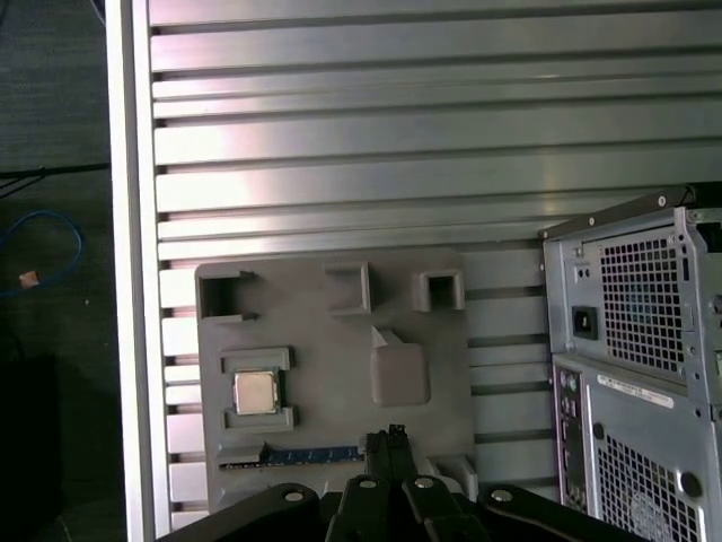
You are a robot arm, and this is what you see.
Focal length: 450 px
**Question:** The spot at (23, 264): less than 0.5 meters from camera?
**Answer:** nope

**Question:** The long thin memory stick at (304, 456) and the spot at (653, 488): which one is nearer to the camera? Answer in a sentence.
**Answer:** When the long thin memory stick at (304, 456) and the spot at (653, 488) are compared by distance to the camera, the closer is the spot at (653, 488).

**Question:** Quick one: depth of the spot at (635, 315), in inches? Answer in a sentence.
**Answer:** The range from the camera to the spot at (635, 315) is 10.8 inches.

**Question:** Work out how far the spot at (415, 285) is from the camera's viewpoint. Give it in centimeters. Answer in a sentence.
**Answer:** The z-distance from the camera to the spot at (415, 285) is 35.4 centimeters.

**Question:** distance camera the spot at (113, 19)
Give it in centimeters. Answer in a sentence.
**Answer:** The camera sees the spot at (113, 19) at a depth of 37.9 centimeters.

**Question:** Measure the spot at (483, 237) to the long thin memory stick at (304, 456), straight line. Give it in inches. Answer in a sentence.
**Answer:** The direct distance between the spot at (483, 237) and the long thin memory stick at (304, 456) works out to 9.0 inches.

